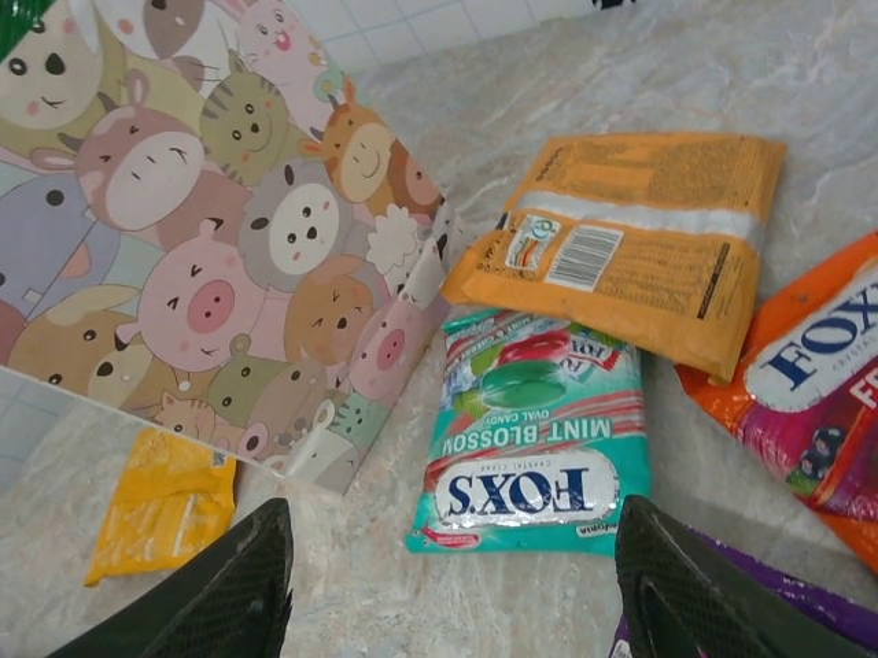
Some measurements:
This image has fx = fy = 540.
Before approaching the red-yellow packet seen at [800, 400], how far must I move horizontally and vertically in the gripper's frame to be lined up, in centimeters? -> You'd move 15 cm right and 6 cm down.
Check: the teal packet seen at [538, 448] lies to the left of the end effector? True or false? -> false
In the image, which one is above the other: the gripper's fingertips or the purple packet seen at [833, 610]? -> The gripper's fingertips appear above the purple packet seen at [833, 610] in the image.
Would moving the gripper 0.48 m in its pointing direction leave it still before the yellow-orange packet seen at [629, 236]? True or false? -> false
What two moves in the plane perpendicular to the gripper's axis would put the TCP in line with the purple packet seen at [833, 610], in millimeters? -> You'd move 137 mm right and 102 mm down.
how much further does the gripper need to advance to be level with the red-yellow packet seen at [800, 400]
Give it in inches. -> Roughly 5 in ahead of the tips.
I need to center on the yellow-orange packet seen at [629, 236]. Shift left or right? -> Right, that's it.
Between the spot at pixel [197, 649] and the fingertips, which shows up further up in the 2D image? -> In the 2D image, the fingertips appear further up.
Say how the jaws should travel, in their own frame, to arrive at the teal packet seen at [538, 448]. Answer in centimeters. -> The gripper should go 4 cm right, 10 cm down and 14 cm forward.
